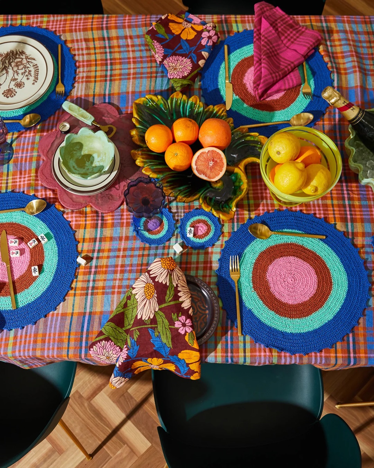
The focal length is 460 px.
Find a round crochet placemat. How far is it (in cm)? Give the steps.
Location: (295, 284)
Endpoints: (223, 249), (361, 316)
Apparent size = sqrt((361 - 223)^2 + (316 - 249)^2) = 153 px
Physical size ≈ 37.4 cm
Depth = focal length * physical size / apparent size = 460 * 37.4 / 153 = 112.4 cm
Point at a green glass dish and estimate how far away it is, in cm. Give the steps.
Location: (187, 180)
Endpoints: (134, 102), (244, 195)
Apparent size = sqrt((244 - 134)^2 + (195 - 102)^2) = 144 px
Physical size ≈ 35.9 cm
Depth = focal length * physical size / apparent size = 460 * 35.9 / 144 = 114.7 cm
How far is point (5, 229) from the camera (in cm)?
118.4
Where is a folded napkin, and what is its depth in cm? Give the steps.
Location: (150, 327)
Endpoints: (116, 388), (179, 268)
Apparent size = sqrt((179 - 116)^2 + (388 - 268)^2) = 136 px
Physical size ≈ 31.8 cm
Depth = focal length * physical size / apparent size = 460 * 31.8 / 136 = 107.6 cm
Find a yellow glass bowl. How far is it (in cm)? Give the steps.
Location: (304, 141)
Endpoints: (269, 189), (332, 141)
Apparent size = sqrt((332 - 269)^2 + (189 - 141)^2) = 79 px
Physical size ≈ 19.6 cm
Depth = focal length * physical size / apparent size = 460 * 19.6 / 79 = 114.1 cm
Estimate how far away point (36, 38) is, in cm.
131.4
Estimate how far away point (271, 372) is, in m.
1.388
